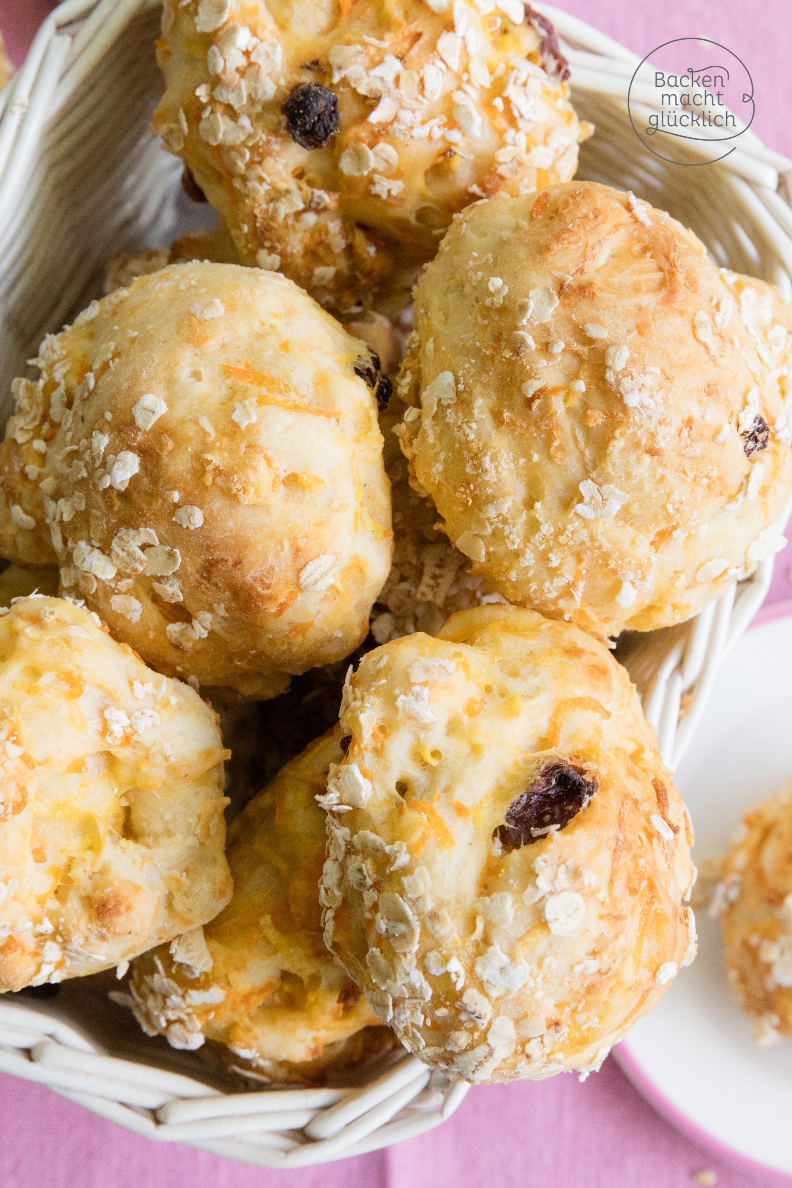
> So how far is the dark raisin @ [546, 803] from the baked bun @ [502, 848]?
10 mm
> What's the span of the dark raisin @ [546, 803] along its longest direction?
17 mm
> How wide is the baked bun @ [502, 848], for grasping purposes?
59 mm
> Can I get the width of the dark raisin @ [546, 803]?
9 mm
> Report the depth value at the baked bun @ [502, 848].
216 mm
